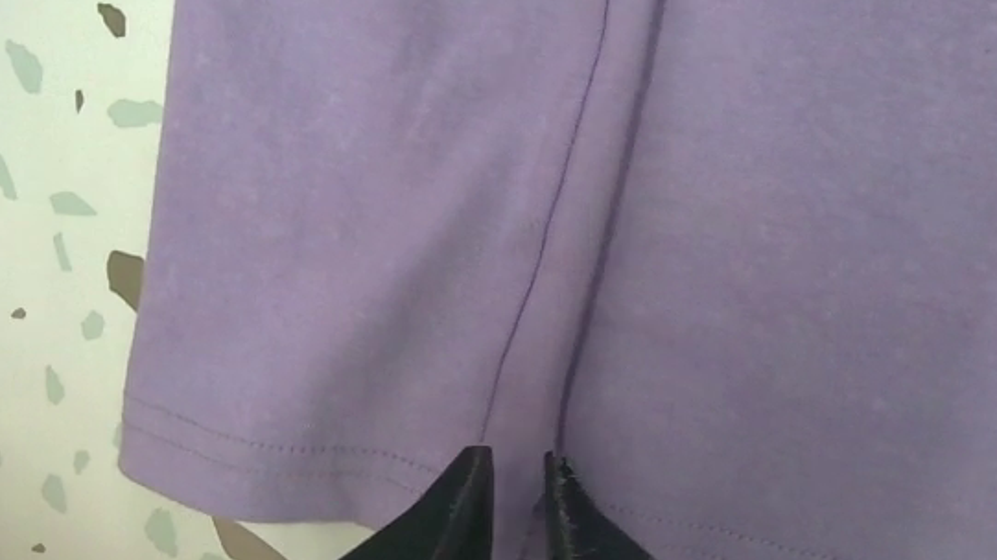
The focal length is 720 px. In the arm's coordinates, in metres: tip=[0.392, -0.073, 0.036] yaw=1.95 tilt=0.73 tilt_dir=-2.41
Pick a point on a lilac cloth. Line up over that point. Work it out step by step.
Lilac cloth: pixel (817, 150)
Going straight down, the gripper lands at: (546, 436)
Gap right in the picture: about 0.057 m
Gap up in the picture: about 0.064 m
Picture right, in the arm's axes = (cos(yaw), sin(yaw)) = (cos(1.95), sin(1.95)) = (-0.370, 0.929)
Picture up, in the arm's axes = (-sin(yaw), cos(yaw)) = (-0.929, -0.370)
Move = gap right * picture right + gap up * picture up = 0.057 * (-0.370, 0.929) + 0.064 * (-0.929, -0.370) = (-0.081, 0.029) m
Goal = tip + move = (0.392, -0.073) + (-0.081, 0.029) = (0.311, -0.044) m
Length of the move = sqrt((-0.081)^2 + 0.029^2) = 0.086 m
Already lined up (within 0.02 m)? 0.086 >= 0.02, so no
